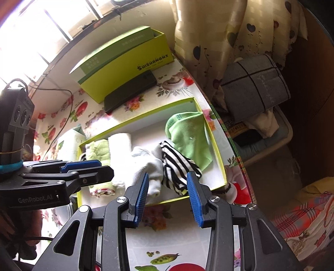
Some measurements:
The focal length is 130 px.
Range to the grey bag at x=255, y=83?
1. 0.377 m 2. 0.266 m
1.
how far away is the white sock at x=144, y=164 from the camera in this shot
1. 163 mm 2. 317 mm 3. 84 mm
1.
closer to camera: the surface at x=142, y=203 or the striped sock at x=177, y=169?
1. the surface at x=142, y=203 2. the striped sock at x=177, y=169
1.
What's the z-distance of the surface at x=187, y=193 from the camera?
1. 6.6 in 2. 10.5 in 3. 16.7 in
1.
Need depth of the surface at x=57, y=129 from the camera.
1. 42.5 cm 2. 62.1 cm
1.
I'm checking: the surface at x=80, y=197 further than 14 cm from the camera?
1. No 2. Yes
2.
